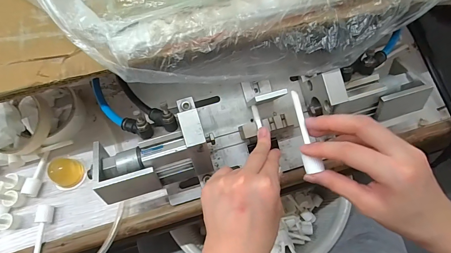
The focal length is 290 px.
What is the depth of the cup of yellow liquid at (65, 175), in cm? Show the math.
Edge pixels: (46, 173), (85, 173)
Actual size ≈ 4.8 cm
Size in pixels = 85 - 46 = 39 px
Depth = focal length · actual size / size in pixels = 290 · 4.8 / 39 = 35.7 cm
